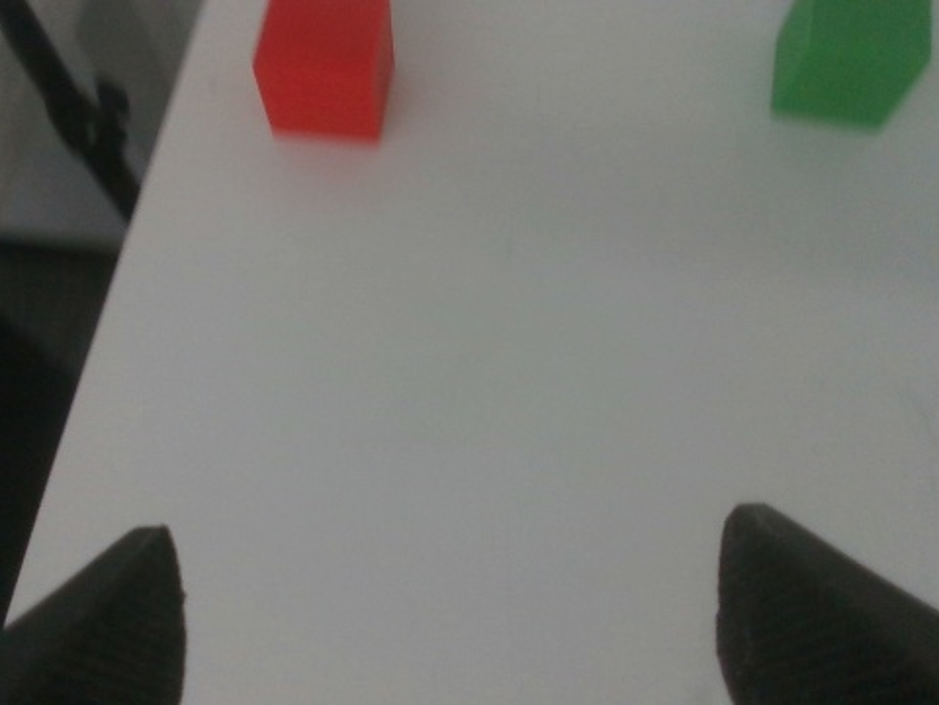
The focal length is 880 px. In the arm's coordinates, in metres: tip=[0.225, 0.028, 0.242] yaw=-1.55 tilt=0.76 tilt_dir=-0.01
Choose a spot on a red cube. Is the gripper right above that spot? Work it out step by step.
Red cube: at (327, 69)
Where the gripper would land: (438, 670)
Gap right in the image: about -0.040 m
Gap up in the image: about 0.236 m
Image right, in the arm's axes = (cos(yaw), sin(yaw)) = (cos(-1.55), sin(-1.55)) = (0.021, -1.000)
Image up, in the arm's axes = (-sin(yaw), cos(yaw)) = (1.000, 0.021)
Move = gap right * image right + gap up * image up = -0.040 * (0.021, -1.000) + 0.236 * (1.000, 0.021) = (0.235, 0.045) m
New position = tip + move = (0.225, 0.028) + (0.235, 0.045) = (0.460, 0.073) m
Distance to move = sqrt(0.235^2 + 0.045^2) = 0.239 m
Lined up (within 0.02 m)? 0.239 >= 0.02, so no
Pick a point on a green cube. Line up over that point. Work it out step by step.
Green cube: at (851, 57)
Where the gripper would land: (438, 670)
Gap right in the image: about 0.184 m
Gap up in the image: about 0.241 m
Image right, in the arm's axes = (cos(yaw), sin(yaw)) = (cos(-1.55), sin(-1.55)) = (0.021, -1.000)
Image up, in the arm's axes = (-sin(yaw), cos(yaw)) = (1.000, 0.021)
Move = gap right * image right + gap up * image up = 0.184 * (0.021, -1.000) + 0.241 * (1.000, 0.021) = (0.245, -0.179) m
New position = tip + move = (0.225, 0.028) + (0.245, -0.179) = (0.470, -0.151) m
Distance to move = sqrt(0.245^2 + (-0.179)^2) = 0.303 m
Lined up already (within 0.02 m)? 0.303 >= 0.02, so no
